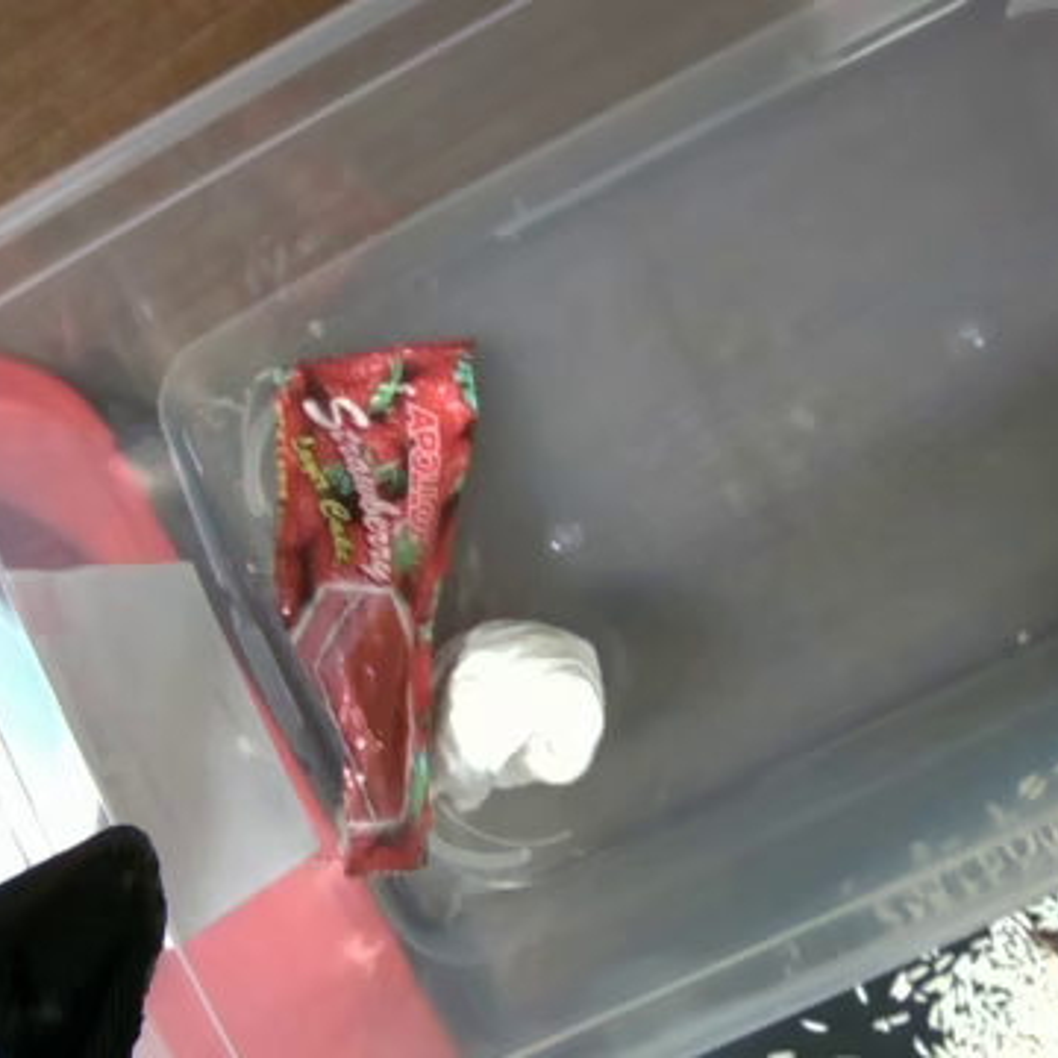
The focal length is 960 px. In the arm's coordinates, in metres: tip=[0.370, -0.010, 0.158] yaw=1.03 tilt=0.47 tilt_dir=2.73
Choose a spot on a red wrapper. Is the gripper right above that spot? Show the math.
Red wrapper: at (374, 407)
Spot straight below the gripper: (660, 674)
Gap right in the image ≈ -0.077 m
Gap up in the image ≈ 0.073 m
Image right, in the arm's axes = (cos(yaw), sin(yaw)) = (cos(1.03), sin(1.03)) = (0.515, 0.857)
Image up, in the arm's axes = (-sin(yaw), cos(yaw)) = (-0.857, 0.515)
Move = gap right × image right + gap up × image up = -0.077 × (0.515, 0.857) + 0.073 × (-0.857, 0.515) = (-0.102, -0.028) m
Target = tip + move = (0.370, -0.010) + (-0.102, -0.028) = (0.268, -0.038) m
Distance to move = √((-0.102)² + (-0.028)²) = 0.106 m
Lined up (within 0.02 m)? 0.106 ≥ 0.02, so no
